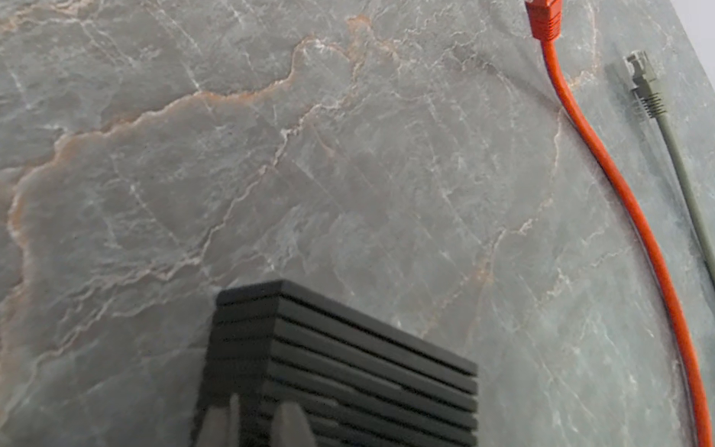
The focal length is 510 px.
(1) closer to camera: point (288, 137) or point (411, 115)? Use a full sentence.
Solution: Out of point (288, 137) and point (411, 115), closest to the camera is point (288, 137).
(2) Can you estimate how far point (147, 424) is from point (411, 115)? Use a full sentence.
Solution: The segment joining point (411, 115) and point (147, 424) has a length of 14.1 cm.
(3) Taking point (250, 164) as the closer one, how much farther is point (397, 315)? Tell me briefly.
Solution: The extra depth of point (397, 315) over point (250, 164) is 3.0 cm.
(4) For this image, is point (147, 424) less than 5 cm away from the camera?
Solution: No
(5) Give me the depth of point (495, 330). Tell me briefly.
Solution: The camera is separated from point (495, 330) by 21.1 cm.
(6) depth from camera for point (490, 222)
Tell me briefly.
Solution: The picture puts point (490, 222) at a depth of 22.7 cm.
(7) Distance from point (490, 222) to point (397, 315)? Tell me briefly.
Solution: The distance of point (397, 315) from point (490, 222) is about 7.0 cm.
(8) How long would a straight line from point (250, 164) to point (495, 330) be? Tell me briefly.
Solution: The distance separating point (250, 164) and point (495, 330) is roughly 11.4 cm.
